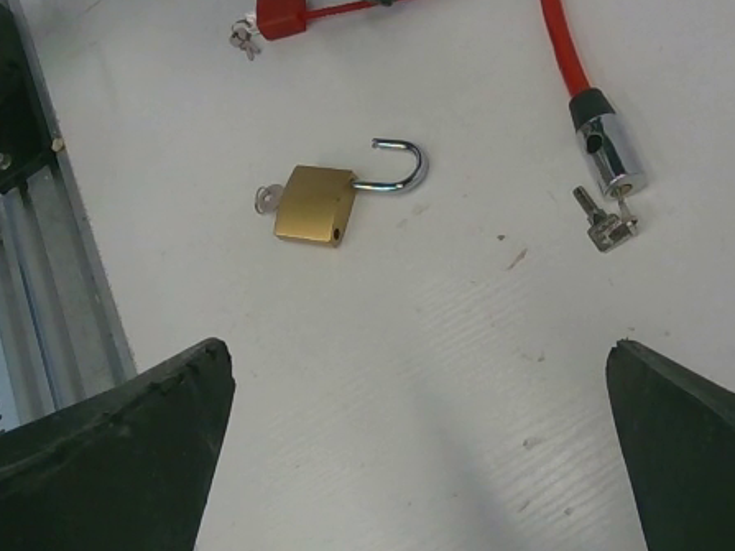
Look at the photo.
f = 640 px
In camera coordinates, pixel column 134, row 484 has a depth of 10 cm.
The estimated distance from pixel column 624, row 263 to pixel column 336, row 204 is 17 cm.
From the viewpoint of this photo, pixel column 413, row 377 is 34 cm away.
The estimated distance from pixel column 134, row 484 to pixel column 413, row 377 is 25 cm.
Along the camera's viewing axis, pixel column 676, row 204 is 32 cm out.
